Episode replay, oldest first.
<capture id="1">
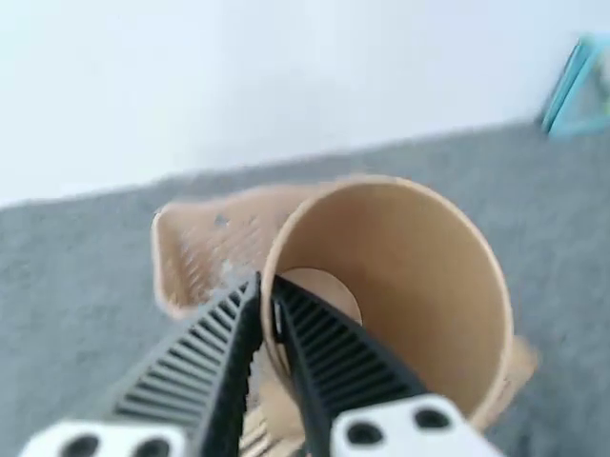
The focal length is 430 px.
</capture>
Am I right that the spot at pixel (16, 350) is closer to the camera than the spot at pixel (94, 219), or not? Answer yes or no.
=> yes
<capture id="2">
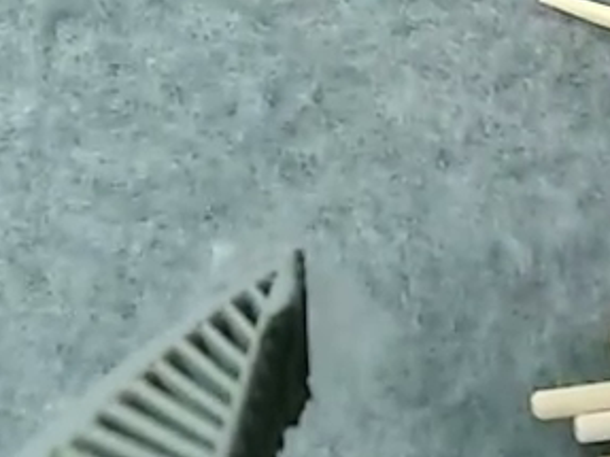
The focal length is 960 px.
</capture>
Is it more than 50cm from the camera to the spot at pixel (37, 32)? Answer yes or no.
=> no
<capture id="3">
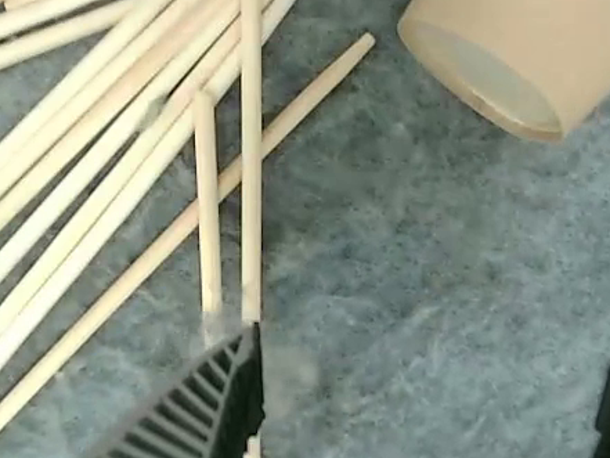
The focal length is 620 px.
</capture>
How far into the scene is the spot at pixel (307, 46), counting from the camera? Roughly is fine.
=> Roughly 17cm.
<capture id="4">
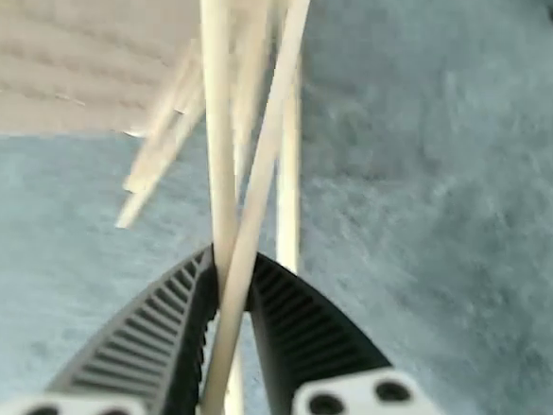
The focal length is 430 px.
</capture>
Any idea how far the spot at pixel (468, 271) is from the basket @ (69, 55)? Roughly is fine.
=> I'd say 23cm.
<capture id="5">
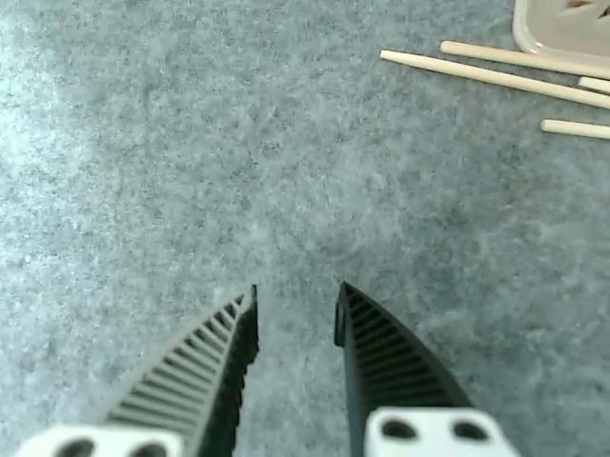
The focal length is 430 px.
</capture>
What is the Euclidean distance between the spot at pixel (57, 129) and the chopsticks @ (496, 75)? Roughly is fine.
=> About 19cm.
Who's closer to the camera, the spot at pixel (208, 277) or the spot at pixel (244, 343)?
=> Looks like the spot at pixel (244, 343).
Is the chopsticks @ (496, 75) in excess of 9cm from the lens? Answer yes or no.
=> yes
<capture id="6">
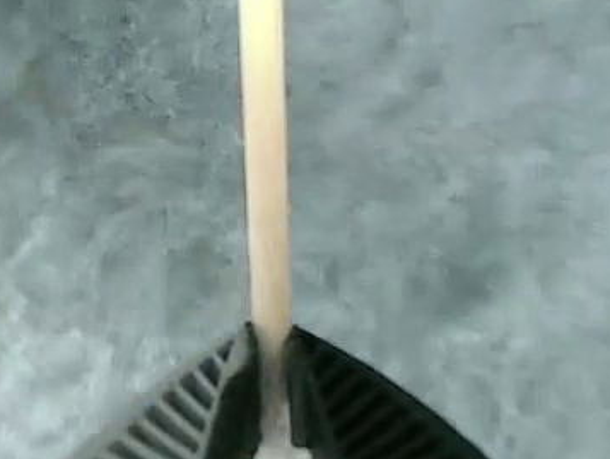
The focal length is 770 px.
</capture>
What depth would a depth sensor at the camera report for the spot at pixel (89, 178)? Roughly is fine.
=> Looks like 15cm.
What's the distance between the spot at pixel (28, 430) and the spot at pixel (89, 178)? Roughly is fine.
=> That's roughly 6cm.
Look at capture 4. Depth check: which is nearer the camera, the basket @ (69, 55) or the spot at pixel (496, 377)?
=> the basket @ (69, 55)
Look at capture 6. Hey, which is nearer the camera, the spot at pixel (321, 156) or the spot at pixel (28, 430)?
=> The spot at pixel (321, 156) is closer to the camera.
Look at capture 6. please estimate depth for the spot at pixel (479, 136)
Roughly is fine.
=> Estimated at 14cm.
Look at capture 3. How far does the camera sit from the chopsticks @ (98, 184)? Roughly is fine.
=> About 17cm from the camera.
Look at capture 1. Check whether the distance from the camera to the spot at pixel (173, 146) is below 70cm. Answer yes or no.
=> yes
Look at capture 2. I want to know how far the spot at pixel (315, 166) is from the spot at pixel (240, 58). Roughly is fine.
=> Estimated: 3cm.
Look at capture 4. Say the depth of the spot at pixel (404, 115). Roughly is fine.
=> Approximately 24cm.
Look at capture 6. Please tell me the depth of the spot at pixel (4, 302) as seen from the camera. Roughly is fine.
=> It's about 16cm away.
